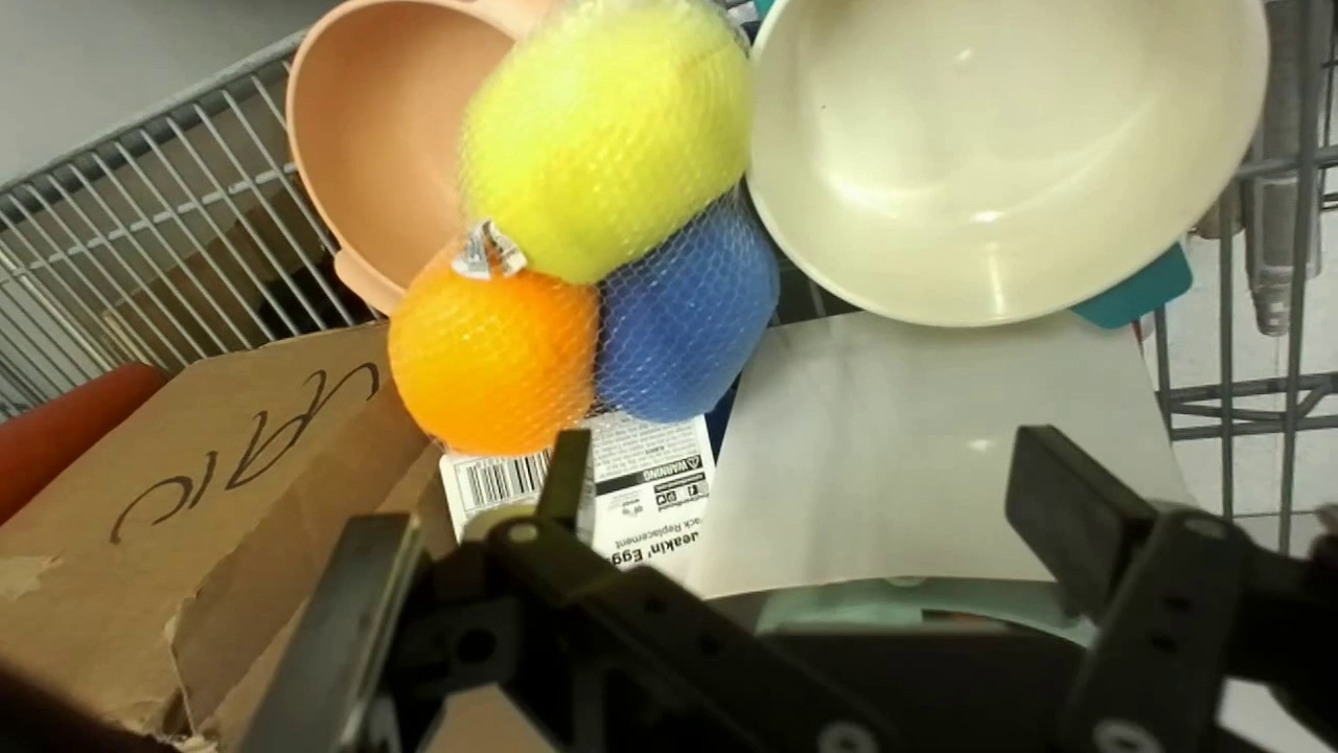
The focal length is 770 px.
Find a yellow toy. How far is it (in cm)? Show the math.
Pixel: (606, 118)
Edges: (534, 37), (682, 225)
Span in the image = sqrt((682 - 534)^2 + (225 - 37)^2) = 239 px
Physical span ≈ 5.9 cm
Distance from the camera = focal length * physical span / span in the image = 770 * 5.9 / 239 = 19.0 cm
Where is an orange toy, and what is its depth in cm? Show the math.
Pixel: (489, 336)
Edges: (389, 355), (592, 368)
Span in the image = sqrt((592 - 389)^2 + (368 - 355)^2) = 203 px
Physical span ≈ 6.2 cm
Distance from the camera = focal length * physical span / span in the image = 770 * 6.2 / 203 = 23.5 cm
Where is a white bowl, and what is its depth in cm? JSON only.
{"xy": [1000, 139], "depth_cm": 23.4}
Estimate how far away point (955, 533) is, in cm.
21.5
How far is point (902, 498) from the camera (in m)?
0.23
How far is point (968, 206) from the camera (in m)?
0.25
